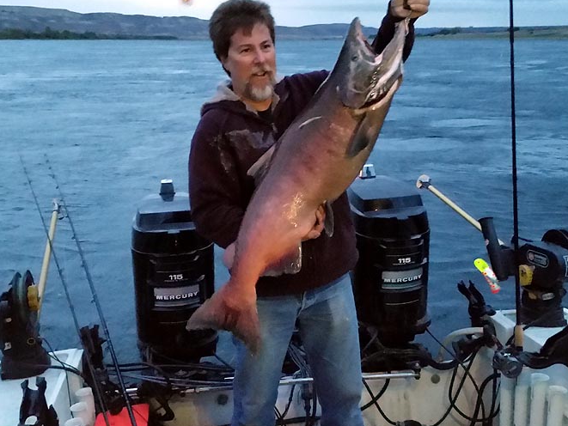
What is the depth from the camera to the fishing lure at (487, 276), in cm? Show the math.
Opposite edges: (476, 258), (499, 291)
Actual span parallel to the image plane ≈ 22.3 cm
Span in the image = √((499 − 476)² + (291 − 258)²) = 40 px
Focal length ≈ 610 px
Depth = focal length × actual span ÷ span in the image = 610 × 22.3 ÷ 40 = 340.1 cm
